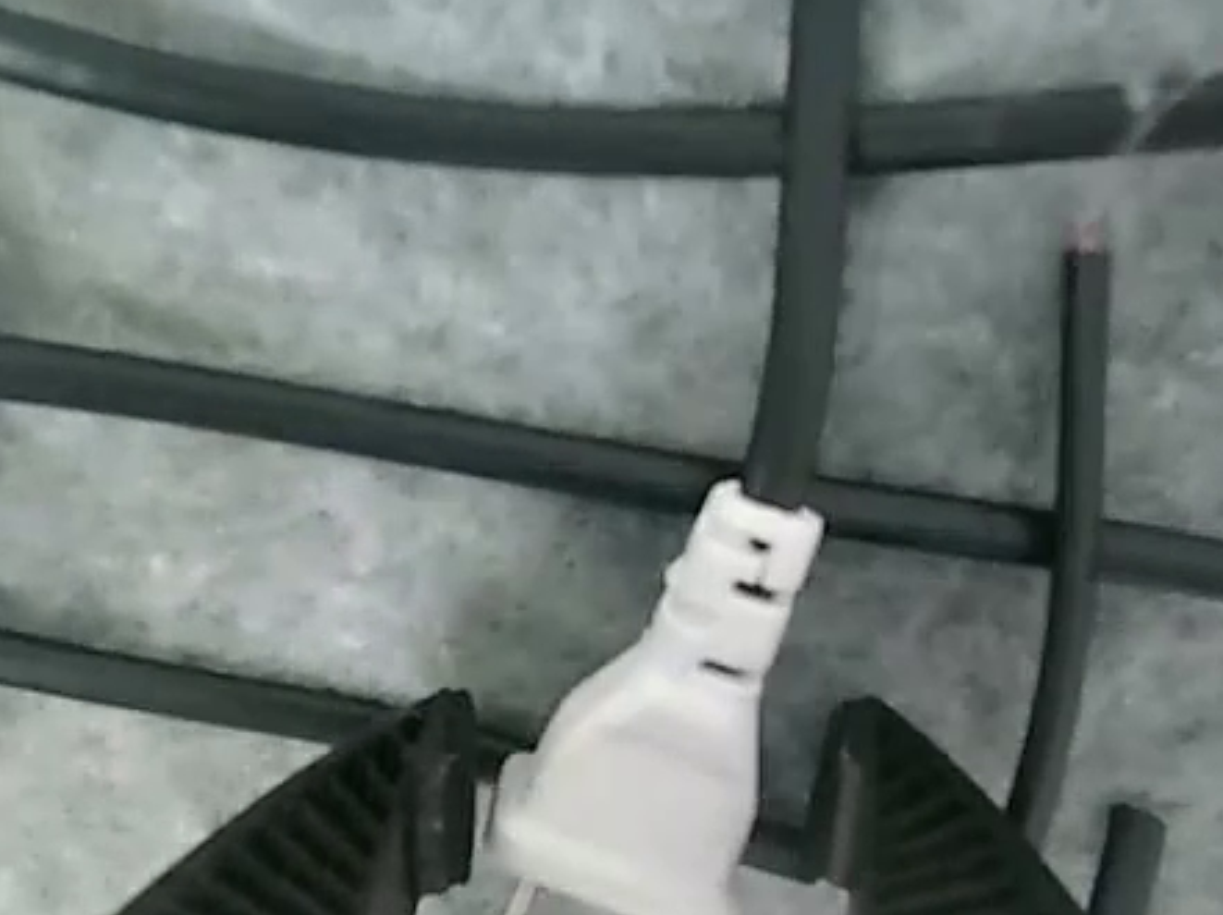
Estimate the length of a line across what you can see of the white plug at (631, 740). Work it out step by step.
True size: about 1.8 cm
Edge pixels: (550, 722), (758, 769)
Size in the image = sqrt((758 - 550)^2 + (769 - 722)^2) = 213 px
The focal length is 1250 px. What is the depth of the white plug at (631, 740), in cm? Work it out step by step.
Distance from the camera = focal length * true size / size in the image = 1250 * 1.8 / 213 = 10.6 cm
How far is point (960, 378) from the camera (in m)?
0.106
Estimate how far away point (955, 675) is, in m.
0.116
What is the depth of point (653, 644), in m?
0.104
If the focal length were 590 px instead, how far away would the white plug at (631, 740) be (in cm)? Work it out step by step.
Distance from the camera = focal length * true size / size in the image = 590 * 1.8 / 213 = 5.0 cm
